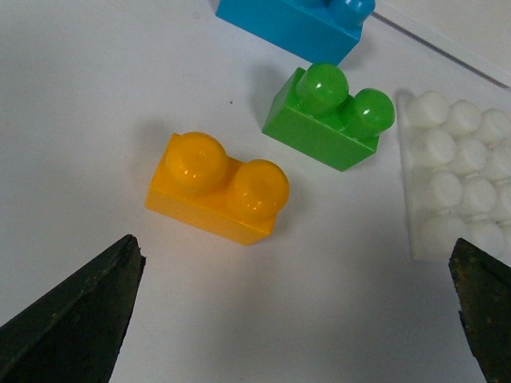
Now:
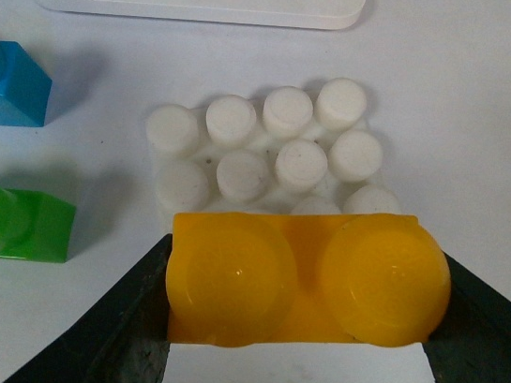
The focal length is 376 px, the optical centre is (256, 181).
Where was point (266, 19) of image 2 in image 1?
[474, 62]
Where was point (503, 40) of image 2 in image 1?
out of view
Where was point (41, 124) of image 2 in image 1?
hidden
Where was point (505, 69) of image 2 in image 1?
out of view
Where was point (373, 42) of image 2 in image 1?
out of view
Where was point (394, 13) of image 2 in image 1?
out of view
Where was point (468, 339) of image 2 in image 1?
on the gripper
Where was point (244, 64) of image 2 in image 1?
[453, 86]
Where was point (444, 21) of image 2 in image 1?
out of view
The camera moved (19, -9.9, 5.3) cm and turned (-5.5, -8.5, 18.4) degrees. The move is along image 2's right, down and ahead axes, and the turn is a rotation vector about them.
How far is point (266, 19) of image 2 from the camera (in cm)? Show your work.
Match in image 1: (474, 62)
Lens distortion: small
Without the rotation = (474, 62) rotated by (5.5, 8.5, -18.4) degrees = (503, -76)
Disparity in x = 503 - 266 = 237 px
Pixels from centre = 503 - 256 = 247 px
Depth = (focal length × move right - pixels from centre × move ahead) / disparity = (376 × 19 - 247 × 5.3) / 237 = (7144 - 1309.1) / 237 = 5834.9 / 237 = 24.6 cm
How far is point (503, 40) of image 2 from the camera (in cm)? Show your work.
Match in image 1: out of view, so can't triangulate
Depth ≈ 27.2 cm
